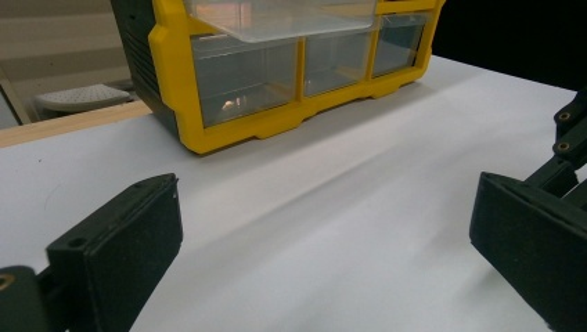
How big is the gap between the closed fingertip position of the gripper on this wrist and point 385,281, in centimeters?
10.6

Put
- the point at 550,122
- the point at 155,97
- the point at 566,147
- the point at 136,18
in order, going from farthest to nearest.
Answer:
the point at 550,122
the point at 155,97
the point at 136,18
the point at 566,147

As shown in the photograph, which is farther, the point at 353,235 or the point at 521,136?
the point at 521,136

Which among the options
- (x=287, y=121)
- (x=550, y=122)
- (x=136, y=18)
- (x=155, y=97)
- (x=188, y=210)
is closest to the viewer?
(x=188, y=210)

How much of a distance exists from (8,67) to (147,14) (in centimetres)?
117.5

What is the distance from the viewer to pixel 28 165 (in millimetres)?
265

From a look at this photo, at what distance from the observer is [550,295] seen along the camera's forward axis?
6.2 cm

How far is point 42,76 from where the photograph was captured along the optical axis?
1.068 metres

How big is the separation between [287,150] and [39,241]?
0.670 feet

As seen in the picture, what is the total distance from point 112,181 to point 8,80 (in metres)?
1.171

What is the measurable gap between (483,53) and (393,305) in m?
0.785

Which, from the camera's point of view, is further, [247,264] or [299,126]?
[299,126]

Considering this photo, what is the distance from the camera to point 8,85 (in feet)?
3.372

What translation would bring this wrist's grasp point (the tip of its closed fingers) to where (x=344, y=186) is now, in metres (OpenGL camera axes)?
(0.033, -0.010, -0.146)

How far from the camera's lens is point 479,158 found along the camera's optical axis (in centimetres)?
30.4

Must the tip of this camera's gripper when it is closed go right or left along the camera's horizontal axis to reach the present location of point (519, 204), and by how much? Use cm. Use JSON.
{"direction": "right", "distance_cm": 4.1}

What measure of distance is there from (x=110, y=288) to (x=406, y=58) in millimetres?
479

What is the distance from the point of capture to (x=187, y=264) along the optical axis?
18.8 cm

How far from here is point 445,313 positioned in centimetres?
16.9

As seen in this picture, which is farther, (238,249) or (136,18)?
(136,18)

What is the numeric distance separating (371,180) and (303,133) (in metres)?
0.100

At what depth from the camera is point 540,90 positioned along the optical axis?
18.61 inches

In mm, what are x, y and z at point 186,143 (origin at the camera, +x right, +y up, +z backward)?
(-95, 20, -264)

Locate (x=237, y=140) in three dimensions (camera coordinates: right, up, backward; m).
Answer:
(-0.056, 0.025, -0.295)

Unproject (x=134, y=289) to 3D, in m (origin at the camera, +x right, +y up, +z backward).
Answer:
(-0.038, -0.029, -0.071)

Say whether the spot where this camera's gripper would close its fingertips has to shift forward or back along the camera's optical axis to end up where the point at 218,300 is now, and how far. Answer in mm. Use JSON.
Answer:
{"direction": "forward", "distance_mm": 56}

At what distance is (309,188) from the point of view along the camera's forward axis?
25.4cm
